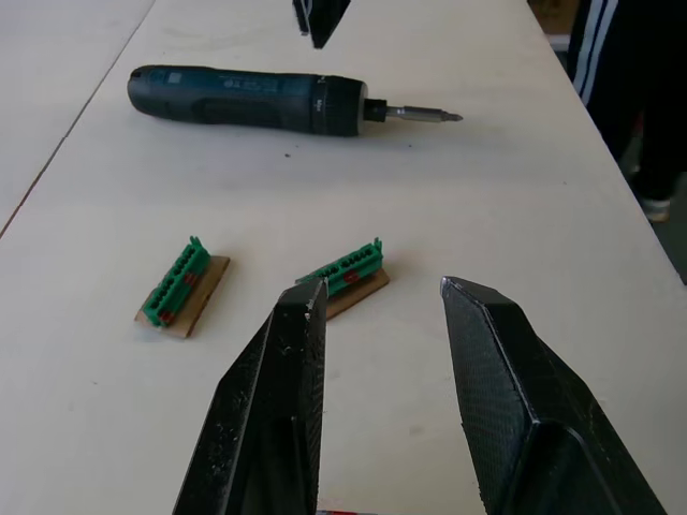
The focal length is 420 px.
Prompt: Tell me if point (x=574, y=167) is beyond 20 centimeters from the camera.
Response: yes

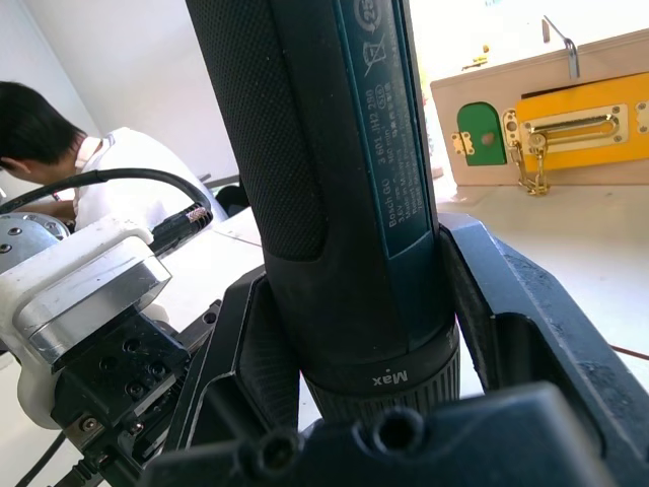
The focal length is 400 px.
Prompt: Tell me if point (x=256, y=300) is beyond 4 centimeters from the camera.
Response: yes

